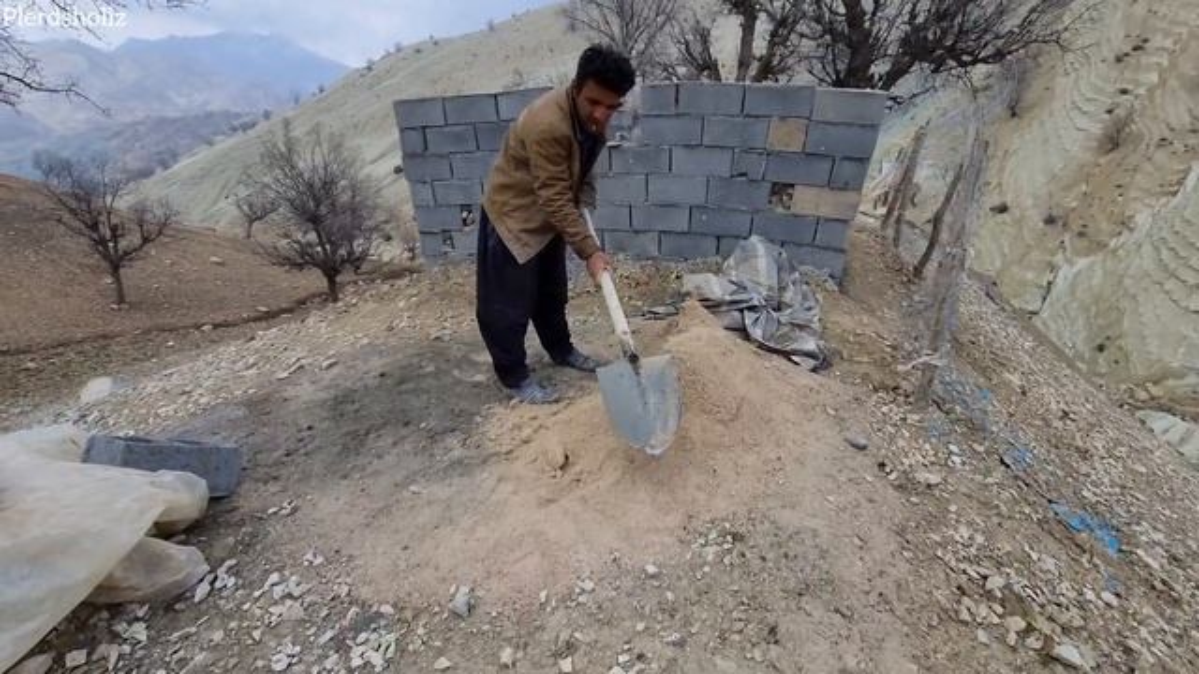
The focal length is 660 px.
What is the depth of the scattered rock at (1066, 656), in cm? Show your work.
Edge pixels: (1050, 651), (1089, 667)
Physical size ≈ 11.7 cm
Size in the image = sqrt((1089 - 1050)^2 + (667 - 651)^2) = 42 px
Depth = focal length * physical size / size in the image = 660 * 11.7 / 42 = 183.9 cm
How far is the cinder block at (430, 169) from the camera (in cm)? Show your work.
Edge pixels: (403, 169), (450, 167)
Physical size ≈ 32.0 cm
Size in the image = sqrt((450 - 403)^2 + (169 - 167)^2) = 47 px
Depth = focal length * physical size / size in the image = 660 * 32.0 / 47 = 449.4 cm
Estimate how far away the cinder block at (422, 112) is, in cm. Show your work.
Edge pixels: (394, 114), (444, 110)
Physical size ≈ 32.5 cm
Size in the image = sqrt((444 - 394)^2 + (114 - 110)^2) = 50 px
Depth = focal length * physical size / size in the image = 660 * 32.5 / 50 = 429.0 cm
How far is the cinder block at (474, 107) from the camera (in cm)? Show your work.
Edge pixels: (444, 110), (496, 107)
Physical size ≈ 33.4 cm
Size in the image = sqrt((496 - 444)^2 + (110 - 107)^2) = 52 px
Depth = focal length * physical size / size in the image = 660 * 33.4 / 52 = 423.9 cm
